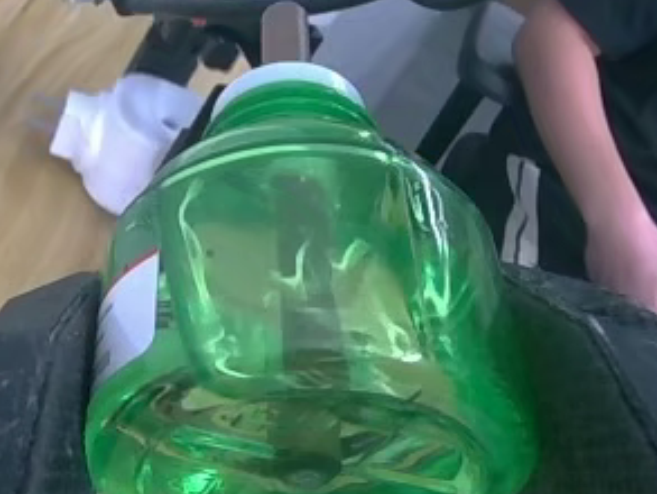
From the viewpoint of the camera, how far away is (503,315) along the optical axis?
8.7 cm

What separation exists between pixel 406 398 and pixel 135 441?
0.084 ft

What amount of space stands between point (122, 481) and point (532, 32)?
96.2cm

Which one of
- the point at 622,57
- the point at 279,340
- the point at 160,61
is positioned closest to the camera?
the point at 279,340

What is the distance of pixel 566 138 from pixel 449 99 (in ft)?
0.430

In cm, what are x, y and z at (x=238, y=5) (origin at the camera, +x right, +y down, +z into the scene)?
(-3.1, -8.4, 30.8)

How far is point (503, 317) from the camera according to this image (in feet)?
0.285

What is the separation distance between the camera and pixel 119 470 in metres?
0.085

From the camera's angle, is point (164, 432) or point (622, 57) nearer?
point (164, 432)

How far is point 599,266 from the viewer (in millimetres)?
1000

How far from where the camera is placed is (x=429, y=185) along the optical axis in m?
0.086

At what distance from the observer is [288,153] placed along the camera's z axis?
8.4 cm

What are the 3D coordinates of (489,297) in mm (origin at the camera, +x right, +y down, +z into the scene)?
(15, 5, 86)

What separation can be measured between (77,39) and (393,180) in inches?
16.44

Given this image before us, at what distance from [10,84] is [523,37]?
2.304 feet

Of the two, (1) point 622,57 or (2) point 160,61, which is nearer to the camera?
(2) point 160,61

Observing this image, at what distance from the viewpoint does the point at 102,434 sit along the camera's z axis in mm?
79

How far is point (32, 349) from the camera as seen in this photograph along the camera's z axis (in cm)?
7.4

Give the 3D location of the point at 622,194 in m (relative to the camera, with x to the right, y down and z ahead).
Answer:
(0.310, -0.057, 0.985)

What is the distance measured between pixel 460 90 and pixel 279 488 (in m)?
0.937

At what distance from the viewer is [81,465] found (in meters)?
0.080

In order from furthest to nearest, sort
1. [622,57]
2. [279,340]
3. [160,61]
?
1. [622,57]
2. [160,61]
3. [279,340]

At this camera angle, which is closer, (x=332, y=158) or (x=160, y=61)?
(x=332, y=158)
